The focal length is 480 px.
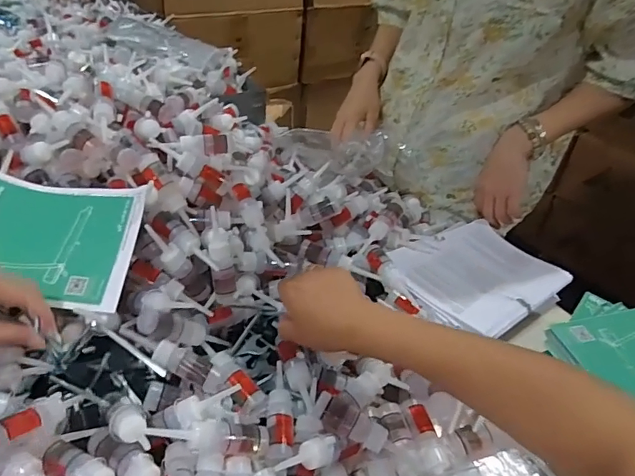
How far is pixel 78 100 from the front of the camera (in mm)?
580

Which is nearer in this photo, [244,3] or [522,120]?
[522,120]

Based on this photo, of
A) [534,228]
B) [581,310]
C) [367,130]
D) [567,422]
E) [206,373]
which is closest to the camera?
[567,422]

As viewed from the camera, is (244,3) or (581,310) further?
(244,3)

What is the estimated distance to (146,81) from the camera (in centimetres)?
69.0

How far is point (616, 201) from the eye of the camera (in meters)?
1.50

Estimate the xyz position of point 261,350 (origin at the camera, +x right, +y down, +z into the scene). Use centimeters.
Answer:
(-6.4, 12.7, 53.5)

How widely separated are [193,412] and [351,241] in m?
0.34

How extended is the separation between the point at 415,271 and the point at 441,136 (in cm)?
23.1

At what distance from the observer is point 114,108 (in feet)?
1.95

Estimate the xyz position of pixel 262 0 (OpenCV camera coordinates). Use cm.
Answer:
(-18.8, -79.9, 159.8)

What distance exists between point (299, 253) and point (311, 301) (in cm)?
18.4

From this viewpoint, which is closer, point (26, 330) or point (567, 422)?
point (567, 422)

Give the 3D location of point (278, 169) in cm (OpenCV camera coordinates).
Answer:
(-6.1, -10.5, 73.3)

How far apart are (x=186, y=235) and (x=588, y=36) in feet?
1.95

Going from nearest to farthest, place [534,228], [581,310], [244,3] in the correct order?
[581,310] → [244,3] → [534,228]

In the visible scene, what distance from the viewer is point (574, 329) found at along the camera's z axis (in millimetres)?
538

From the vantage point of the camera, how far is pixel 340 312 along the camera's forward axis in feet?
1.41

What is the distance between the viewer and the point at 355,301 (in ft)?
1.43

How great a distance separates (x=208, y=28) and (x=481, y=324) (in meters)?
1.35

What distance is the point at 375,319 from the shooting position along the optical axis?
1.359 feet

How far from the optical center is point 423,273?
2.186 ft

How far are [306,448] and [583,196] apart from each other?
1.51 metres
